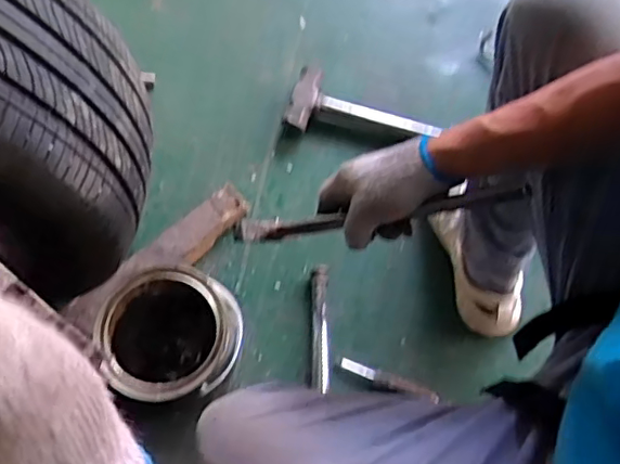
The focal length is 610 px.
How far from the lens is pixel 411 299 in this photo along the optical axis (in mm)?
902

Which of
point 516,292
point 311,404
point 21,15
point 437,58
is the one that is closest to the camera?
point 21,15

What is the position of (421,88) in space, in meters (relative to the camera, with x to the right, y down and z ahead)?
(0.193, -0.249, 1.059)

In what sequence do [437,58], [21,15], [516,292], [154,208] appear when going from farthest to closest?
[437,58]
[154,208]
[516,292]
[21,15]

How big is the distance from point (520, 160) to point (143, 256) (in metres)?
0.544

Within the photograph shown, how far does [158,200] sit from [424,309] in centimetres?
44.4

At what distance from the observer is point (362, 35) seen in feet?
3.524

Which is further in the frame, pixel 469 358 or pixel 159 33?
pixel 159 33

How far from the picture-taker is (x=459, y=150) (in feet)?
1.698

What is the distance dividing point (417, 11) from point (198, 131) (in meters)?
0.441

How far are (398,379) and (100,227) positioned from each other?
1.531 ft

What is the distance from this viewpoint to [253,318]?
89.4 centimetres

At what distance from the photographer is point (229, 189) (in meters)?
0.929

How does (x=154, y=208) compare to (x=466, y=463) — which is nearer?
(x=466, y=463)

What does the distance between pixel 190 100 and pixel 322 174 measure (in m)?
0.282

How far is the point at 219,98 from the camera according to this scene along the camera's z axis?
42.87 inches

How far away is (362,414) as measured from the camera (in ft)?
1.950

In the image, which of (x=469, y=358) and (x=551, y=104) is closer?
(x=551, y=104)

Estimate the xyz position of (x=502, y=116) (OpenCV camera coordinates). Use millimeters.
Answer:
(159, -96, 504)

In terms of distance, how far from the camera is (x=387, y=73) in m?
1.062

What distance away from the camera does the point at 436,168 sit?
522mm

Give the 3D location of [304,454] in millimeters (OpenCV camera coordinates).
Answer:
(-5, 203, 556)

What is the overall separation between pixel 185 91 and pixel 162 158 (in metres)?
0.167
